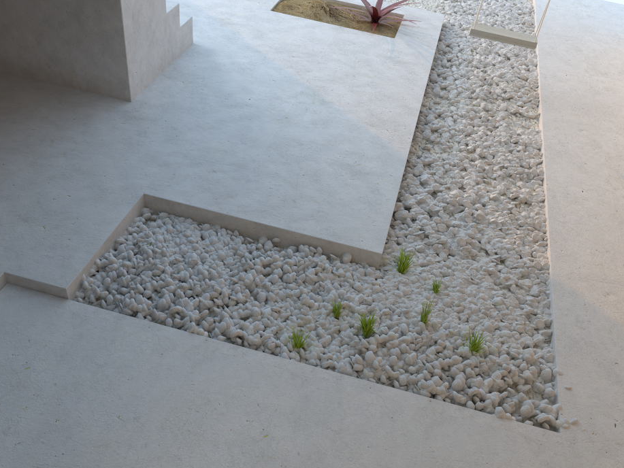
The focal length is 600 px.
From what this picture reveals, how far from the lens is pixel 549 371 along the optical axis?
2.46 m

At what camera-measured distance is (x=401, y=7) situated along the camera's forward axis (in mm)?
5395

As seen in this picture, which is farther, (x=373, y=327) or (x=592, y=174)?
(x=592, y=174)

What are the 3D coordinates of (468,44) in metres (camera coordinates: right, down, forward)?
(1.31, -1.57, 5.16)

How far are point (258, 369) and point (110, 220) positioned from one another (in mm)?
1046

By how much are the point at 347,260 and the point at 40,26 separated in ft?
7.18

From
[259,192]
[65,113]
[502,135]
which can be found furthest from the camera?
[502,135]

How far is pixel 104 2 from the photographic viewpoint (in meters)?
3.29

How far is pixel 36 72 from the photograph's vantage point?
3.67 meters

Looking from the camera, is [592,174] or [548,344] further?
[592,174]

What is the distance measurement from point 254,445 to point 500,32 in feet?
11.3

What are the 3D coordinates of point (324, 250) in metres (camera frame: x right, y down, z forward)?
(0.06, 0.08, 2.90)

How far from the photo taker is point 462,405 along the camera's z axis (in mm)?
2332

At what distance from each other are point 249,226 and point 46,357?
3.60 ft

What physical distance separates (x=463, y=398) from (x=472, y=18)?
169 inches

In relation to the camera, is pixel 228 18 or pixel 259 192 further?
pixel 228 18

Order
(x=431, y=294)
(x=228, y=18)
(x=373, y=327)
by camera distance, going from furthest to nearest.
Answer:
1. (x=228, y=18)
2. (x=431, y=294)
3. (x=373, y=327)

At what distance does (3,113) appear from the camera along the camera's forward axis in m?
3.36

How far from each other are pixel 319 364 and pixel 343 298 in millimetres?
377

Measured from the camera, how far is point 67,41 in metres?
3.49

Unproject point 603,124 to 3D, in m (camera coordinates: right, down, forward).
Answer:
(2.05, -0.77, 4.28)

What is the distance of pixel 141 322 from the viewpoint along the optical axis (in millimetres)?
2413

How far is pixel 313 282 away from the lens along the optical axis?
2.74 meters
